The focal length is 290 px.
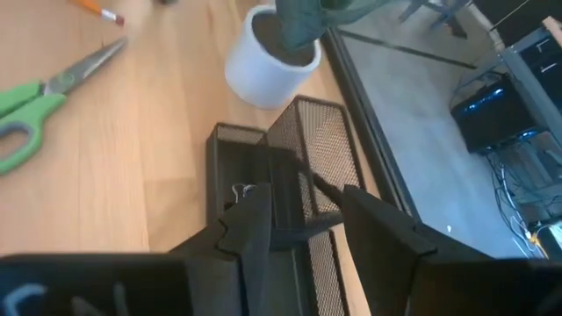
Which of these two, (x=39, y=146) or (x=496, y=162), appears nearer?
(x=39, y=146)

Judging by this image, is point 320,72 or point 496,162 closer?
point 320,72

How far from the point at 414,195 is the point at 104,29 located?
1.89 metres

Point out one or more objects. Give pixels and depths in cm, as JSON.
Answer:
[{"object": "white pot", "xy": [268, 63], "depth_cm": 29.3}]

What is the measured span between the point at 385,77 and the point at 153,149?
7.719 ft

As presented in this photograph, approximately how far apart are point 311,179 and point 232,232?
0.470 ft

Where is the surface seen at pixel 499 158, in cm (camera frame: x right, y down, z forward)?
(199.0, 1.0, 255.3)

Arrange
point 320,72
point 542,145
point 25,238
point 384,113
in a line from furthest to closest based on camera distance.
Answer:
point 542,145, point 384,113, point 320,72, point 25,238

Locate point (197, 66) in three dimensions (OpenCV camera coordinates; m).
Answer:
(-0.096, -0.105, 0.328)

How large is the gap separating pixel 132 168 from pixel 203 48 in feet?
0.58

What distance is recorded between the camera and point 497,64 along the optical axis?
8.598 ft

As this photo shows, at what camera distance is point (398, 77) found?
239.5cm

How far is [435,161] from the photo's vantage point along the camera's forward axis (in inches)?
83.30

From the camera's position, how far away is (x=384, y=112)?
207.8cm

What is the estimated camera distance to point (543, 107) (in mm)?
2195

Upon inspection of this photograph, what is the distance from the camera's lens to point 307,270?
277mm

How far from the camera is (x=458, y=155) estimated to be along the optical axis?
2.31 m

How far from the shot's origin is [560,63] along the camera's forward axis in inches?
89.19
